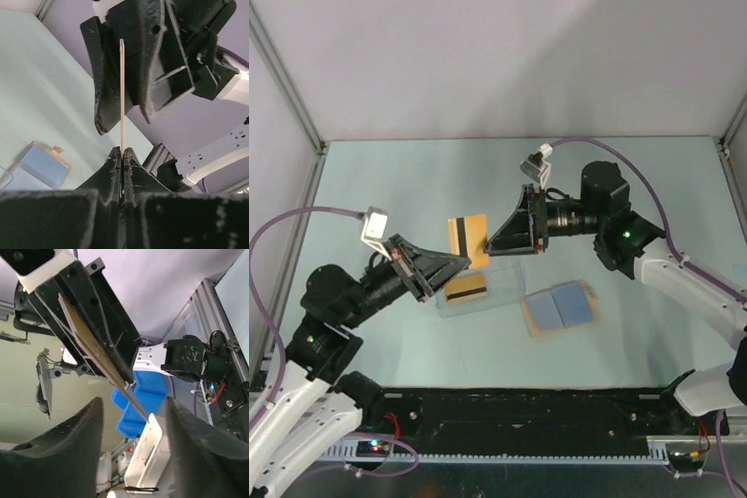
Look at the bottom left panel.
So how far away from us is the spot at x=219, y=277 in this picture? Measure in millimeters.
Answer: Around 689 mm.
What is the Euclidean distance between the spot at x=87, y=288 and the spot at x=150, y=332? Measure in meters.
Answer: About 0.691 m.
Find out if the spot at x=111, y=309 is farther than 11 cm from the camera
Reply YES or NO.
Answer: YES
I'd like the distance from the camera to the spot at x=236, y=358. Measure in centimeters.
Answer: Close to 50.5 cm.
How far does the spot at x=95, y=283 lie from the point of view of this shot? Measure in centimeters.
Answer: About 23.0 cm from the camera.
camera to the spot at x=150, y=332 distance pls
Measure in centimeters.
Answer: Looks like 88.4 cm.
